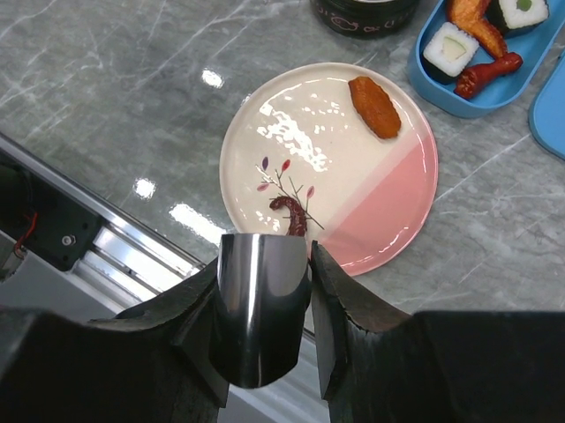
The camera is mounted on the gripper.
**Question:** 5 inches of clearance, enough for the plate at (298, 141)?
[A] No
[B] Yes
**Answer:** [A]

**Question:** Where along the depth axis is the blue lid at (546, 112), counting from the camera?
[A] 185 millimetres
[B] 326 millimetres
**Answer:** [B]

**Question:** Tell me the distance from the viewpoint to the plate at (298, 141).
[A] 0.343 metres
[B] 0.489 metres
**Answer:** [A]

